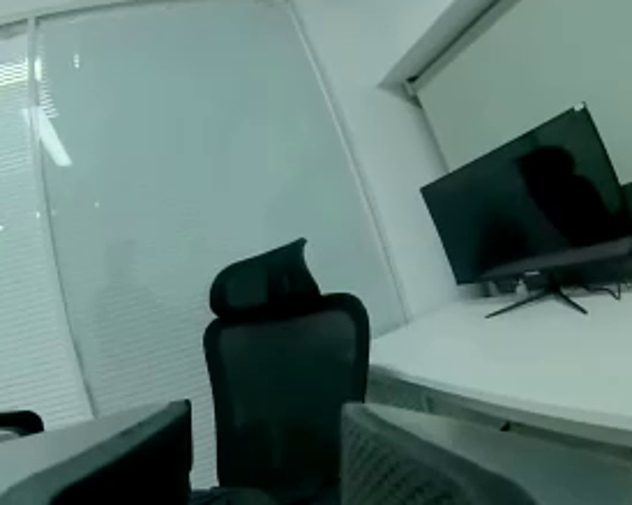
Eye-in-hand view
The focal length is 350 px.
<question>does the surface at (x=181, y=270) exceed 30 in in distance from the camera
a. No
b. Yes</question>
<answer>b</answer>
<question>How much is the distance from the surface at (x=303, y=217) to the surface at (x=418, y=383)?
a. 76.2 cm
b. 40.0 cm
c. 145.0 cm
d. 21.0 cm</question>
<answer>a</answer>
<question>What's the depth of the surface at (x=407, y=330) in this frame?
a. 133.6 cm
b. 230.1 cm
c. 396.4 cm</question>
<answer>a</answer>
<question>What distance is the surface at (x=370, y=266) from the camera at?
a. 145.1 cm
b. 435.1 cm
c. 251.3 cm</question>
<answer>a</answer>
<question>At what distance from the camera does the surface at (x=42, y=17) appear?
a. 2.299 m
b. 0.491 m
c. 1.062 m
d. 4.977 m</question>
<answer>c</answer>
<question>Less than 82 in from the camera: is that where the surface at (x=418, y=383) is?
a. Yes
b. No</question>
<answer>a</answer>
